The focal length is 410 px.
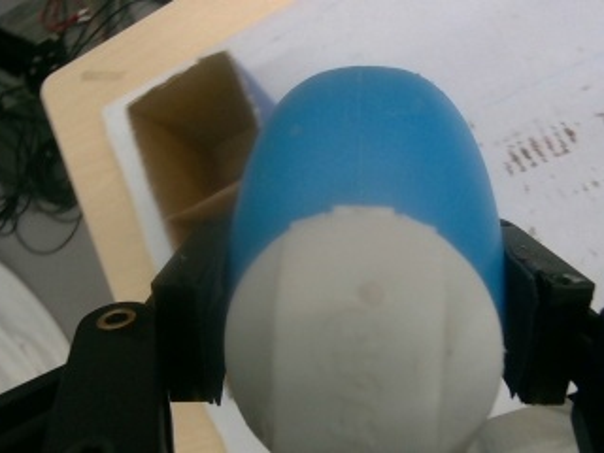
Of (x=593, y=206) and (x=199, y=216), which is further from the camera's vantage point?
(x=593, y=206)

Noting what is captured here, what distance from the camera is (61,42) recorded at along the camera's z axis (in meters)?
1.315

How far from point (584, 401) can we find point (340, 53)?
0.444 m

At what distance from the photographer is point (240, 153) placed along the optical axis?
18.66 inches

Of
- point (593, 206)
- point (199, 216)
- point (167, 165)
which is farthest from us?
point (593, 206)

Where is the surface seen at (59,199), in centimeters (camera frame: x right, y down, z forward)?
(-75.2, -8.5, 128.4)

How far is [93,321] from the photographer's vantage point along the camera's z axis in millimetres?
73

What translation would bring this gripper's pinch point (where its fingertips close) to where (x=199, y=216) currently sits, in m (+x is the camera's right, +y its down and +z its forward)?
(-0.094, -0.016, 0.216)

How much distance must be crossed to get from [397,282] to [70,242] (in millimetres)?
1490

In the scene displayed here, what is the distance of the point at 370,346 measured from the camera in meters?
0.058

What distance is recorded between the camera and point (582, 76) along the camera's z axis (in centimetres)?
39.6

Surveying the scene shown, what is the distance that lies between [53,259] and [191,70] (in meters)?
1.288

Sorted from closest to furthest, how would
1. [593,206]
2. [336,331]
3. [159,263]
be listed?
1. [336,331]
2. [593,206]
3. [159,263]

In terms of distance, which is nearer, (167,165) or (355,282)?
(355,282)

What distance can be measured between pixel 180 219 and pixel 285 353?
0.918 feet

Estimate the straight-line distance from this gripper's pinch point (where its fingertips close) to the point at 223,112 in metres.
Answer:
0.332

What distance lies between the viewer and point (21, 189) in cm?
133.1

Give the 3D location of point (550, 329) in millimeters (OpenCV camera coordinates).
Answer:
(46, 19, 74)

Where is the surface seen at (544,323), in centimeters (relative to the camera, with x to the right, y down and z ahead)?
(4.5, 1.8, 7.4)

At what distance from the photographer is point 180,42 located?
0.520 meters

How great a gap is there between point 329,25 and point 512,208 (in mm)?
281

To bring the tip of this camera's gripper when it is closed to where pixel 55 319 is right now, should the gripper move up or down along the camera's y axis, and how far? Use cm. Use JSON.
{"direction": "down", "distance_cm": 30.0}

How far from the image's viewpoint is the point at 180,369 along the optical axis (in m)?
0.078

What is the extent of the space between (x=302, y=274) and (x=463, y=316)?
0.026 metres

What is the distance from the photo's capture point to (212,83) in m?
0.351

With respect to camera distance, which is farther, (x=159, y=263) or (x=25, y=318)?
(x=25, y=318)

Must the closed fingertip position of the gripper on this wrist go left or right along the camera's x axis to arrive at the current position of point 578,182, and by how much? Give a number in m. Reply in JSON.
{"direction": "right", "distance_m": 0.262}
